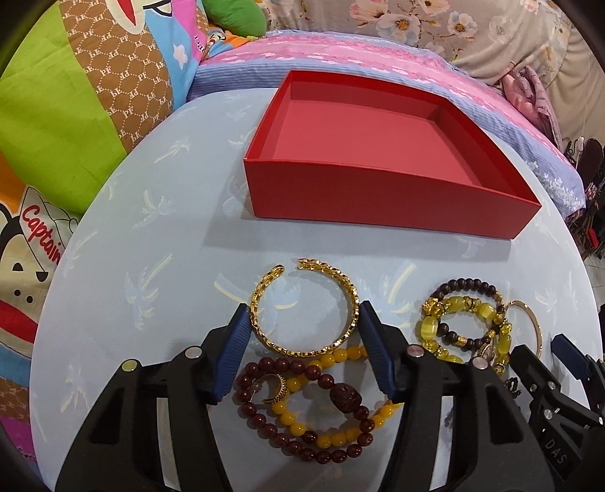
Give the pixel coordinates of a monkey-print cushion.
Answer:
[76, 114]

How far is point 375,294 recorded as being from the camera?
13.3 centimetres

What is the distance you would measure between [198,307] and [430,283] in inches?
5.82

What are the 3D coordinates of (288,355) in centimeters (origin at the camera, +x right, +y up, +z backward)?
(-0.7, -5.7, -11.1)

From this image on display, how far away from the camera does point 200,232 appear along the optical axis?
155mm

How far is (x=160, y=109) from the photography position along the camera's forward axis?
0.27 meters

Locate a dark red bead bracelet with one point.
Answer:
(340, 454)

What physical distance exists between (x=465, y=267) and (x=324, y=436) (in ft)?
0.49

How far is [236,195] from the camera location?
0.577ft

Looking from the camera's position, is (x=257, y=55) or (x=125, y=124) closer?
(x=125, y=124)

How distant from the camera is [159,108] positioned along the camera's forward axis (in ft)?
0.87

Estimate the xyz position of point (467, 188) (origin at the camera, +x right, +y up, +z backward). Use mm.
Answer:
(110, 38, -123)

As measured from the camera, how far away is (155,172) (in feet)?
0.65

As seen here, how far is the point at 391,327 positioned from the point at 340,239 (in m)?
0.08

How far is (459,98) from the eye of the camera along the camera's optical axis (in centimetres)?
33.8

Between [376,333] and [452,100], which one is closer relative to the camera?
[376,333]

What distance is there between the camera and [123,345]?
10.4 cm

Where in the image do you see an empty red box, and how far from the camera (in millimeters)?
[382, 204], 143 millimeters

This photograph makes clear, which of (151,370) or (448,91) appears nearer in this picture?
(151,370)

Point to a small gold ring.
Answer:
(281, 391)

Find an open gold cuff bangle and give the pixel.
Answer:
(265, 329)

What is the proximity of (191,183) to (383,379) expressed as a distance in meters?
0.20
